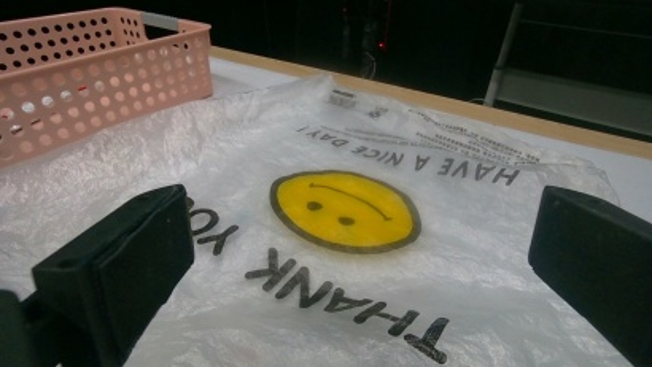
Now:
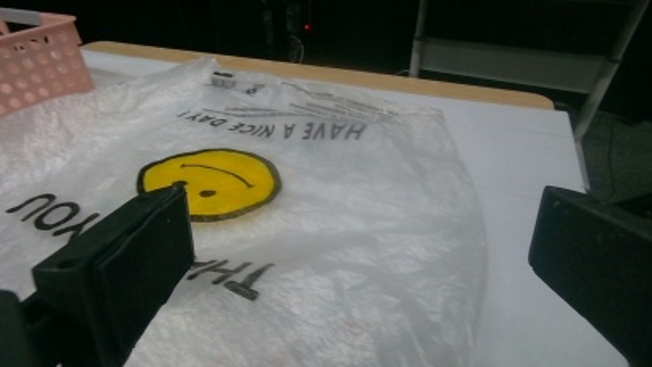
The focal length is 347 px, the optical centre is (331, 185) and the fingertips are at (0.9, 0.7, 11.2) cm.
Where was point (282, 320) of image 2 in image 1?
out of view
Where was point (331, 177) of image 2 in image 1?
[475, 221]
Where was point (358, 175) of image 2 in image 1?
[507, 224]
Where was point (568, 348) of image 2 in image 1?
out of view
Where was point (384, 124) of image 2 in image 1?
[540, 173]
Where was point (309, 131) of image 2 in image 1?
[447, 166]
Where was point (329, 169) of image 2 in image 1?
[472, 212]
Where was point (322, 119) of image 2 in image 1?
[461, 156]
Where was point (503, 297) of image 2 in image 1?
out of view
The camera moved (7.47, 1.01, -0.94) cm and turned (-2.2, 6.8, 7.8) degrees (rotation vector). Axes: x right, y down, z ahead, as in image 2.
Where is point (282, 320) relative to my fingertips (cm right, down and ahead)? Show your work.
Match in image 1: out of view, so can't triangulate
Depth ≈ 17.9 cm
Right of the camera = (x − centre x) × depth ÷ focal length = (282 − 331) × 17.9 ÷ 347 = -2.5 cm
Down from the camera = (y − centre y) × depth ÷ focal length = (320 − 185) × 17.9 ÷ 347 = 7.0 cm
Offset = (right, down, depth) − fingertips = (-2.5, 7.0, 17.9) − (0.9, 0.7, 11.2) = (-3.4, 6.3, 6.7) cm
Is that point where the fingertips would close? no
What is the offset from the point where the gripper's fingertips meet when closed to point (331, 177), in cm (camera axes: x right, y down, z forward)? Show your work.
Match in image 1: (475, 221)
Lens distortion: small
With the camera's turn undone = (475, 221) rotated by (2.2, -6.8, -7.8) degrees = (431, 190)
Shift in x = 431 − 331 = 100 px
Pixels from centre = 431 − 331 = 100 px
Depth = (focal length × move right − pixels from centre × move ahead) ÷ shift = (347 × 7.47 − 100 × (-0.94)) ÷ 100 = (2592.09 − (-94)) ÷ 100 = 2686.09 ÷ 100 = 26.9 cm
Right of the camera = (x − centre x) × depth ÷ focal length = (331 − 331) × 26.9 ÷ 347 = 0.0 cm
Down from the camera = (y − centre y) × depth ÷ focal length = (177 − 185) × 26.9 ÷ 347 = -0.6 cm
Offset = (right, down, depth) − fingertips = (0.0, -0.6, 26.9) − (0.9, 0.7, 11.2) = (-0.9, -1.3, 15.7) cm
Is that point where the fingertips would close? no
